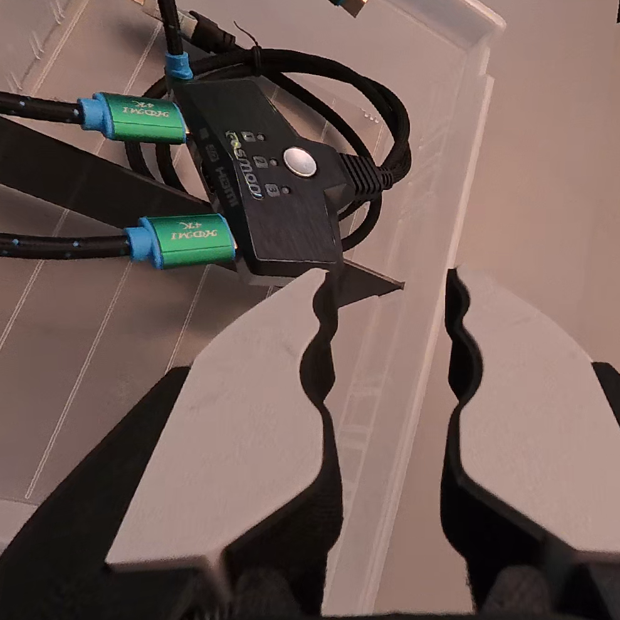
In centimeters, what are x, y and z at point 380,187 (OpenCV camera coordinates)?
(3.6, -5.9, 23.7)

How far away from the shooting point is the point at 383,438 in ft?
0.664

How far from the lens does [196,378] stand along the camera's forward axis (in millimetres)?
96

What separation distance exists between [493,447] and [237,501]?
3.8cm

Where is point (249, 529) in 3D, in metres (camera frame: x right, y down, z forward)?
(-0.007, 0.029, 0.069)

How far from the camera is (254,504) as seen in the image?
7.2cm

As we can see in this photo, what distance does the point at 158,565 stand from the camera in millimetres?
67

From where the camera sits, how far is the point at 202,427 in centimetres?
8.6

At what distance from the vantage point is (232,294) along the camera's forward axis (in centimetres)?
28.4

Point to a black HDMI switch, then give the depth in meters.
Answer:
(265, 178), 0.200 meters

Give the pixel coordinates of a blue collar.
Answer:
(177, 65)

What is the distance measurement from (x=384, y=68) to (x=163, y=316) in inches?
7.16

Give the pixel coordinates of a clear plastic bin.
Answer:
(474, 68)

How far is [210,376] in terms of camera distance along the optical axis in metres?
0.096

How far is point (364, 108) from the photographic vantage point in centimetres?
32.4
